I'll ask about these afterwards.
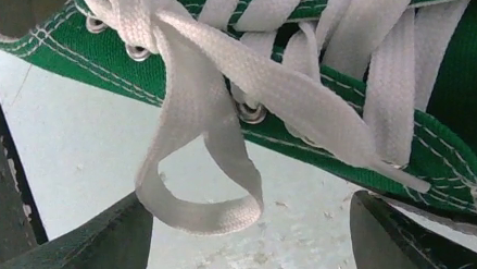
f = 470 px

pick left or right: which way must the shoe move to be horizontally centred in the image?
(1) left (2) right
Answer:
1
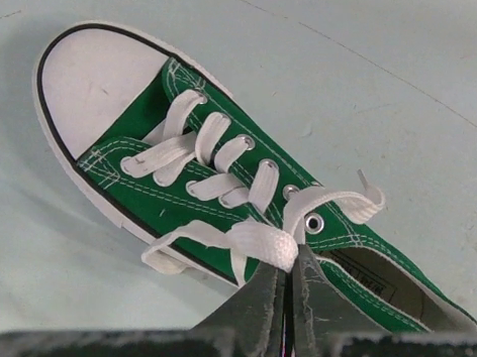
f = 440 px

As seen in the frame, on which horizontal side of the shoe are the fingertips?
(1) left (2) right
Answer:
2
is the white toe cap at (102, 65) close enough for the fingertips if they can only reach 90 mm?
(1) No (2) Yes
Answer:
1
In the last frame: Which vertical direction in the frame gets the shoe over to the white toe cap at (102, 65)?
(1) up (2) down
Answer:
1
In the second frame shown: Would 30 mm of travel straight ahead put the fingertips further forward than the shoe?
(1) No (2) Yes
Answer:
1
